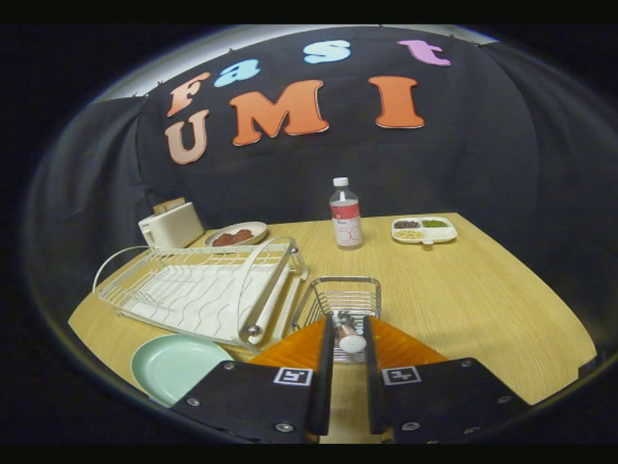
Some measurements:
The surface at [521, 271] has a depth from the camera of 0.260 meters.
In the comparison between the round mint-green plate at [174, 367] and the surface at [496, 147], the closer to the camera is the round mint-green plate at [174, 367].
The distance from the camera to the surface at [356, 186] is 0.675 meters.
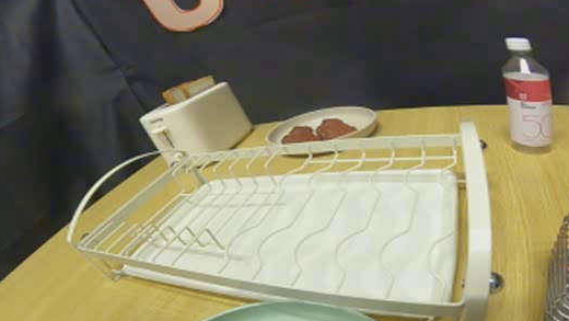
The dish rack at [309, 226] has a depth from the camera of 0.377 meters.
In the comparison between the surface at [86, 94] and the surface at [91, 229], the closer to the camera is the surface at [91, 229].
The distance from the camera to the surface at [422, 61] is 0.629 meters.
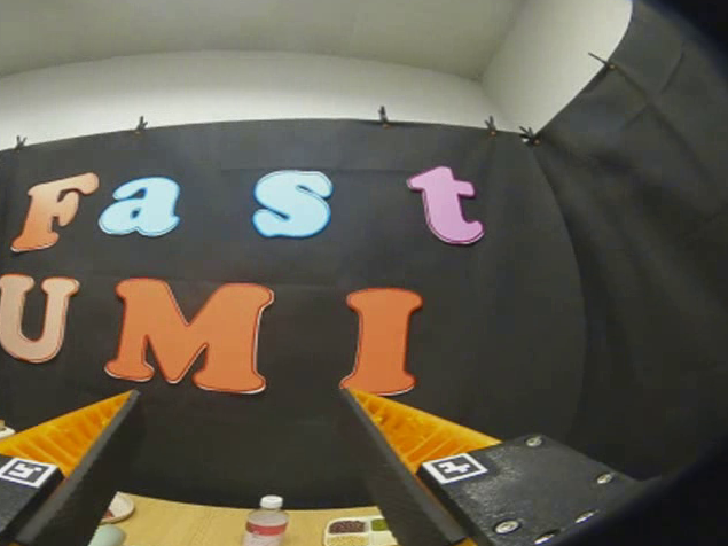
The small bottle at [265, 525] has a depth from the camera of 0.371 meters.
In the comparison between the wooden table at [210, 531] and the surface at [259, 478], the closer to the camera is the wooden table at [210, 531].
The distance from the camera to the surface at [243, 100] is 1.280 meters.
